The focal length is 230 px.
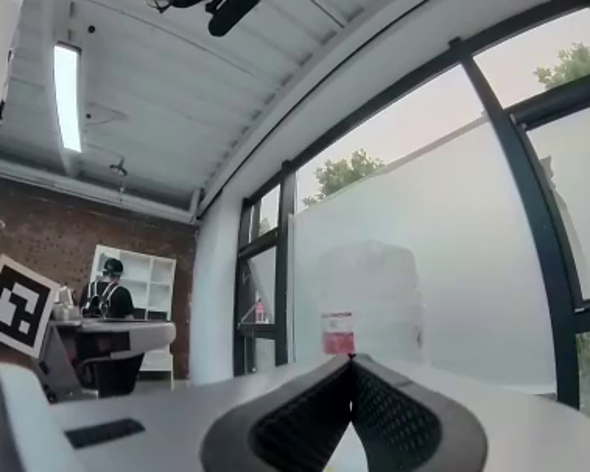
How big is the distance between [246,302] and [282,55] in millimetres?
2222

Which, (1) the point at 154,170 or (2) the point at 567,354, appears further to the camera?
(1) the point at 154,170

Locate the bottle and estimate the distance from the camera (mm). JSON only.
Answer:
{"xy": [368, 296], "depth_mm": 457}

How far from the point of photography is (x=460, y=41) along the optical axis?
876mm

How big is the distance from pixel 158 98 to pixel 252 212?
148.8cm

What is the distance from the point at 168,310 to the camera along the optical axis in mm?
2807

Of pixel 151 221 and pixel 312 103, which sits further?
pixel 151 221

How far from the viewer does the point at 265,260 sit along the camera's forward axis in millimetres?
2360

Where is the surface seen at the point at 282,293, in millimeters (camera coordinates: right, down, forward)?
(-102, 434, 1785)

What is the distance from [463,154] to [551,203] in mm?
473

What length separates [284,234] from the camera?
1941mm

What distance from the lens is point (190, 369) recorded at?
2.823 m

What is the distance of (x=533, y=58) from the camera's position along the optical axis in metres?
0.607

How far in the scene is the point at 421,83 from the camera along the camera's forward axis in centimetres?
114.4

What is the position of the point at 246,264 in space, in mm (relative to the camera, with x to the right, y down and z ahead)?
(-528, 300, 2607)

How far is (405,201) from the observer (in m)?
1.104

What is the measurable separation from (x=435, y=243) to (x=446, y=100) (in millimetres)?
813

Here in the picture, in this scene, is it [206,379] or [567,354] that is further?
[206,379]
